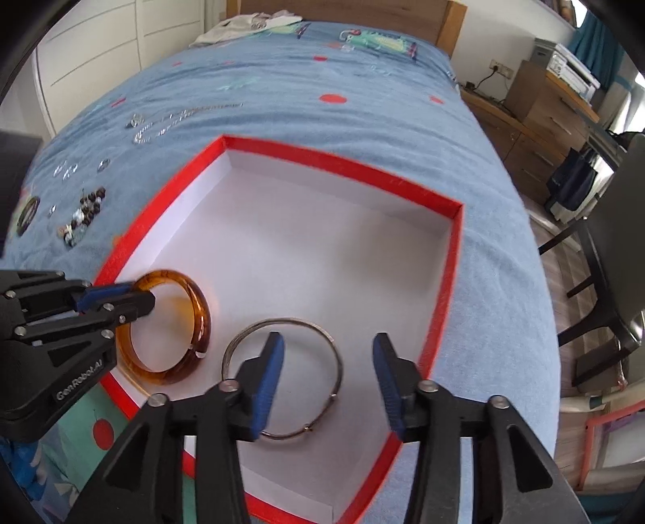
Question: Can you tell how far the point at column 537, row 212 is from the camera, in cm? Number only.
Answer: 113.1

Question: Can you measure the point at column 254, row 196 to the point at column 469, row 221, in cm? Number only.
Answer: 19.8

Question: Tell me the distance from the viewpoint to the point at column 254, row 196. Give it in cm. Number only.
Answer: 19.1

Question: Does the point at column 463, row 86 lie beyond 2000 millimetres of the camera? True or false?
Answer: False.

